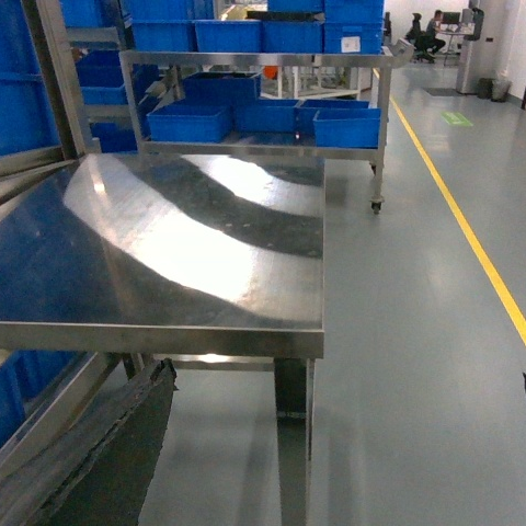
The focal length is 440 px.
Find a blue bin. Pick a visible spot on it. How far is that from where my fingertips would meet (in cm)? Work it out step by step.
Where the fingertips would meet: pixel (347, 372), depth ≈ 10.1 cm
Blue bin: pixel (276, 43), depth ≈ 239.6 cm
Ahead = object depth − fingertip depth = 239.6 − 10.1 = 229.5 cm
Right of the fingertips ≈ -17.9 cm
Down from the fingertips ≈ -127.3 cm
Distance = √(ahead² + right² + down²) = √(229.5² + (-17.9)² + (-127.3)²) = 263.1 cm
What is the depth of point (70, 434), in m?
0.073
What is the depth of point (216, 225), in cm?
67.4
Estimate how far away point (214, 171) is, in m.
0.906
